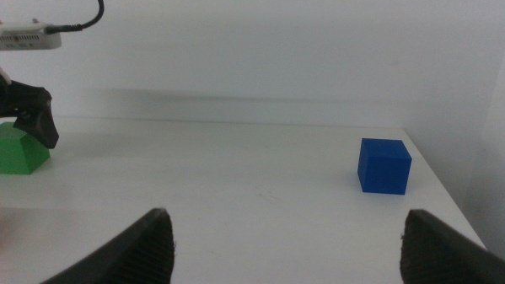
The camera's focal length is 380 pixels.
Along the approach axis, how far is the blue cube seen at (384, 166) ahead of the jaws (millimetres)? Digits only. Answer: 325
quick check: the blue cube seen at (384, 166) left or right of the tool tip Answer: right
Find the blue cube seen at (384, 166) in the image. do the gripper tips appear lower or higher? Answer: lower
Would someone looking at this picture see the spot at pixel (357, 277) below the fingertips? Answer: yes
